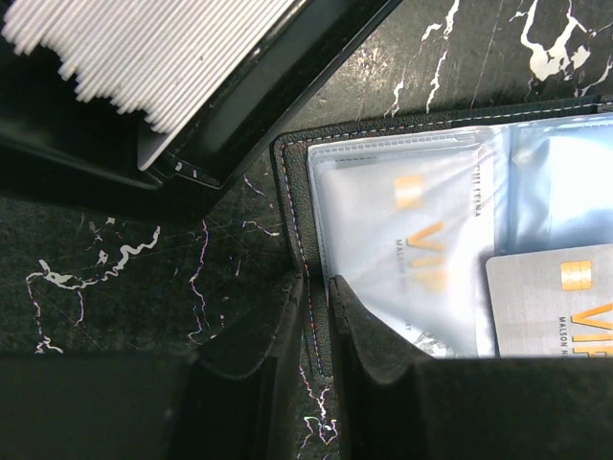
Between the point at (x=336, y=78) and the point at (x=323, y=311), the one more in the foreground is the point at (x=336, y=78).
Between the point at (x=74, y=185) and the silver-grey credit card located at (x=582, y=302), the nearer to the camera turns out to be the point at (x=74, y=185).
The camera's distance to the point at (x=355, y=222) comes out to 6in.
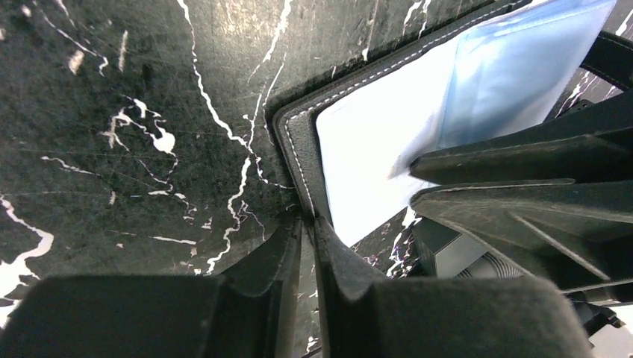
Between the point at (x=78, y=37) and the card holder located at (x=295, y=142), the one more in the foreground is the point at (x=78, y=37).
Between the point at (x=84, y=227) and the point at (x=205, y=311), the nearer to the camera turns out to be the point at (x=205, y=311).
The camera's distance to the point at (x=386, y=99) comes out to 5in.
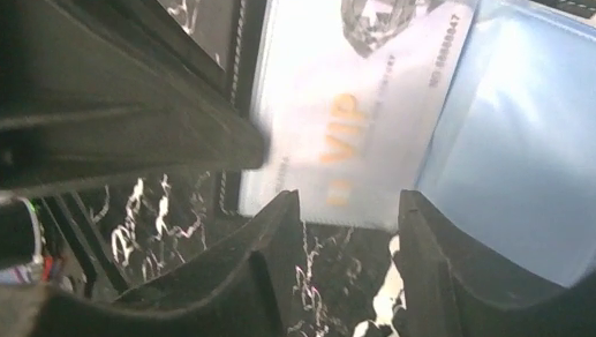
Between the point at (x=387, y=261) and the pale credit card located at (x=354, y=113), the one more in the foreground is the pale credit card located at (x=354, y=113).
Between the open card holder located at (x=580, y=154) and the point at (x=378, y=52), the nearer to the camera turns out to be the open card holder located at (x=580, y=154).
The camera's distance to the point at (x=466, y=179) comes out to 6in.
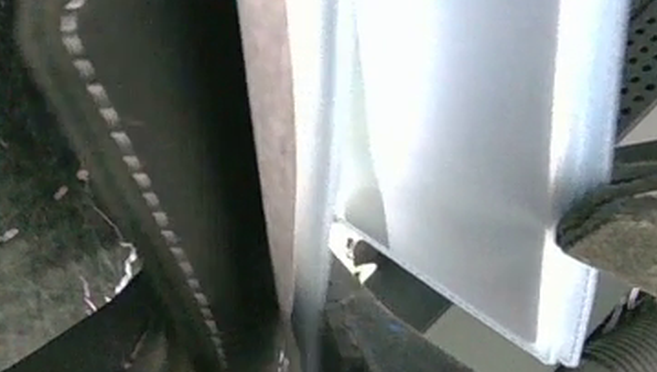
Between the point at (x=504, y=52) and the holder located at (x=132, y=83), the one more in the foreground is the holder located at (x=132, y=83).
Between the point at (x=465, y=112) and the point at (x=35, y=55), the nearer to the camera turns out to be the point at (x=35, y=55).
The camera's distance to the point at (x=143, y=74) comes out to 3in.
